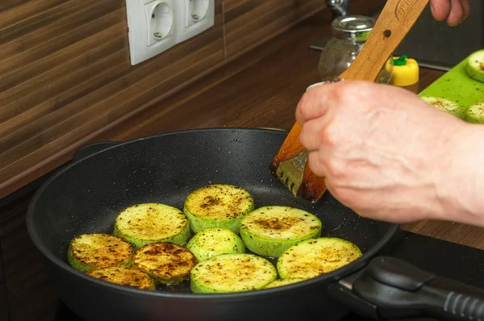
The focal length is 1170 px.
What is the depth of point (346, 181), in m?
0.90
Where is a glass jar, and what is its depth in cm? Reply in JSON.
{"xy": [348, 47], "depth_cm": 128.6}
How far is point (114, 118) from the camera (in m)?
1.25
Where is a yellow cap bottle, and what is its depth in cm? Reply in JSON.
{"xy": [404, 72], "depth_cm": 132.8}
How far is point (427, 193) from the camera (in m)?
0.87
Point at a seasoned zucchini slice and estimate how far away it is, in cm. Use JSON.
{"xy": [231, 273], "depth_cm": 98.3}
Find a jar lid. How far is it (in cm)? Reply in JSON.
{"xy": [352, 27], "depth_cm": 127.3}
